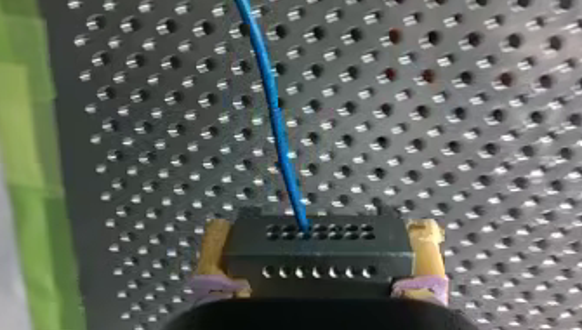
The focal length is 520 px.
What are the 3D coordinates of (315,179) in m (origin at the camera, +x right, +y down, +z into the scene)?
(0.015, 0.009, 0.325)

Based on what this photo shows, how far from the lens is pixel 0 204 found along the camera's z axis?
370 mm

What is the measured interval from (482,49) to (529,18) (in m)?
0.027

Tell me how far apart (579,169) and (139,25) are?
0.869ft

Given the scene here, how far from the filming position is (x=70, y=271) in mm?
388

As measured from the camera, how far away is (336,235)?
0.365 feet

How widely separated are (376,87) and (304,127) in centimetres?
4.9

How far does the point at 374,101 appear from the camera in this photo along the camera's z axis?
0.295 m

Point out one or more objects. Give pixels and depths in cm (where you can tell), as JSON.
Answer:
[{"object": "black connector", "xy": [318, 256], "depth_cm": 10.7}, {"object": "blue cable", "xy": [266, 72]}]

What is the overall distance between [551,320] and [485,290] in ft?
0.177

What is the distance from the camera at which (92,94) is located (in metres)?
0.320

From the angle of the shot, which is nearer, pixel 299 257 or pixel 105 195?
pixel 299 257

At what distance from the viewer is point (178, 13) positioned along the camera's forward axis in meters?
0.289

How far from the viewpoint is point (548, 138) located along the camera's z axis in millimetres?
292

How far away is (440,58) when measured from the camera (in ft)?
0.914

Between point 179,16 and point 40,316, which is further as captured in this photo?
point 40,316

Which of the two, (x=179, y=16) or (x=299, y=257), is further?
(x=179, y=16)

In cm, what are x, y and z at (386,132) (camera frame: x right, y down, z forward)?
(5.6, -1.9, 30.3)
